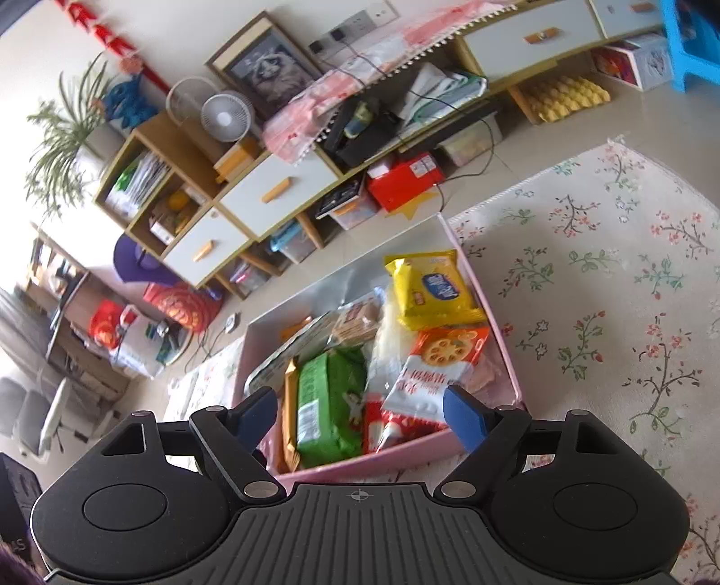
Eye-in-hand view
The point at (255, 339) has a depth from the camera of 37.3 cm.
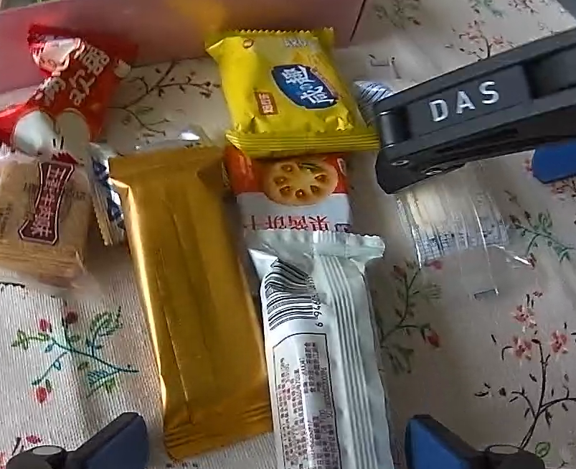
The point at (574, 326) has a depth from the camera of 20.1 cm.
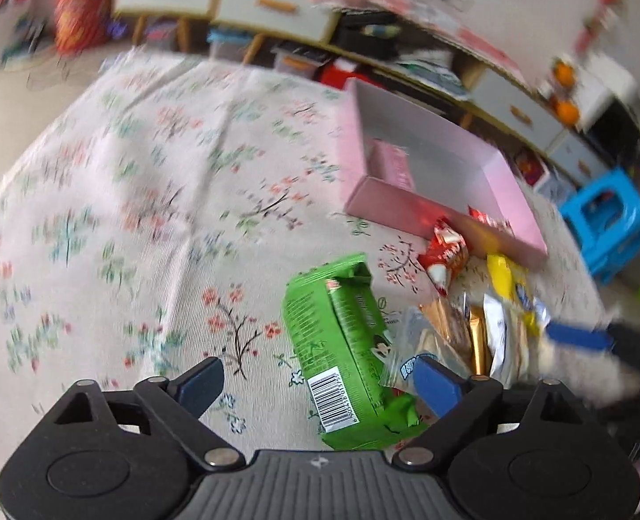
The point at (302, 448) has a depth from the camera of 16.5 cm.
